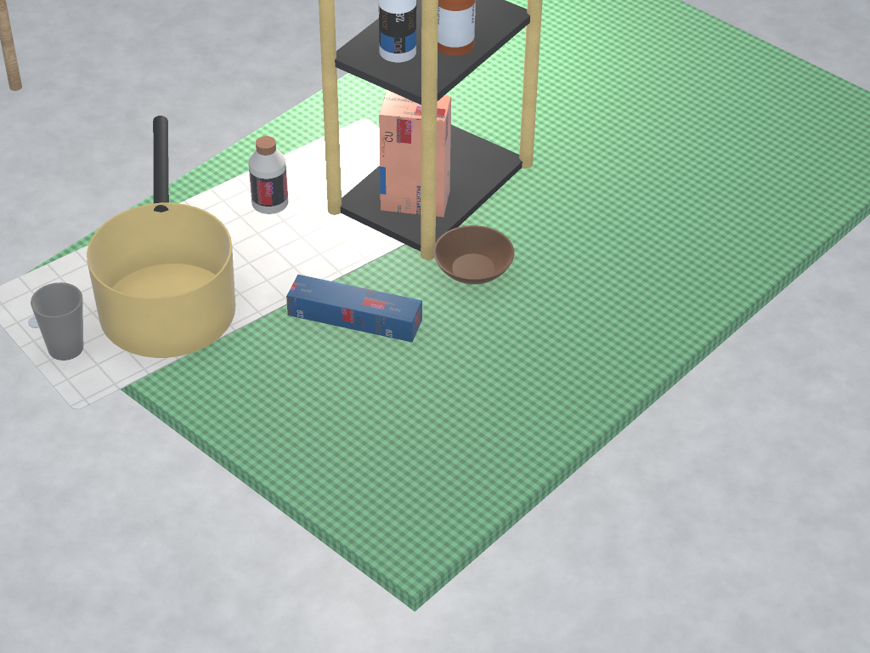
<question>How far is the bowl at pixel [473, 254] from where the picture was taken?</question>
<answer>264 cm</answer>
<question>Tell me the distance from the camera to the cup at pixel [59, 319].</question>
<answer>241 cm</answer>
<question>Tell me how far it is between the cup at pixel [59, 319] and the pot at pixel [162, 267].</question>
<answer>24 cm</answer>
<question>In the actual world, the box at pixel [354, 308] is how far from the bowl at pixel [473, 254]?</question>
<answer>23 cm</answer>
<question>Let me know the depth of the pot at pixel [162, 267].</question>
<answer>261 cm</answer>
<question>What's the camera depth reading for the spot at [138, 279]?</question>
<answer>259 cm</answer>
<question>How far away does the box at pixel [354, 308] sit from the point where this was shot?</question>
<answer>250 cm</answer>
